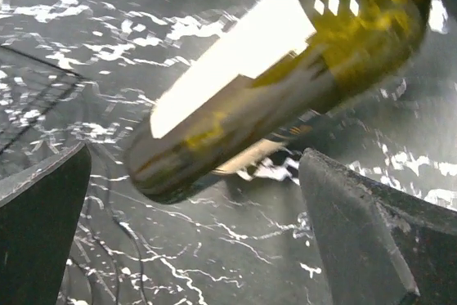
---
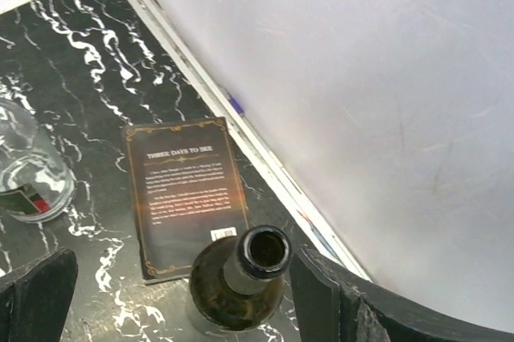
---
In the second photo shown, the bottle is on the left.
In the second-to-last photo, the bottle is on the right.
